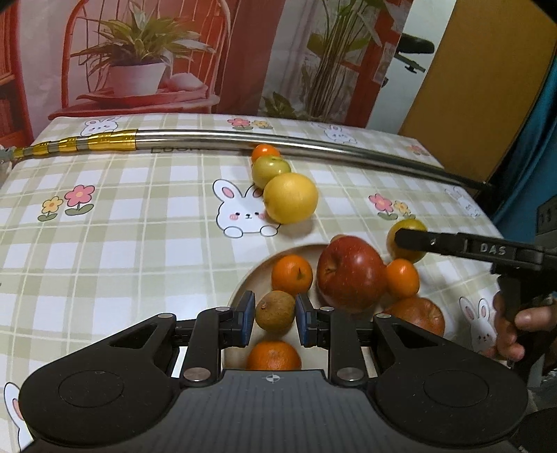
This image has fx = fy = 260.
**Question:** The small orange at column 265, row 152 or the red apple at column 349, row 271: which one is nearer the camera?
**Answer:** the red apple

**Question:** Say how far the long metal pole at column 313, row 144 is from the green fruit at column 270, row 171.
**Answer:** 0.133 m

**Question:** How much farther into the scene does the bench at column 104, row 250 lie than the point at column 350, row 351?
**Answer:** 0.142 m

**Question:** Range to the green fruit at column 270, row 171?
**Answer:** 0.291 m

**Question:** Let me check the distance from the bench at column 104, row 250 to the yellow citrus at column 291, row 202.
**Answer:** 0.192 m

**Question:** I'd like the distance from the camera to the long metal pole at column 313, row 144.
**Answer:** 0.385 m

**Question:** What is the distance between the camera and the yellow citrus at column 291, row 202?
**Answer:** 0.256 m

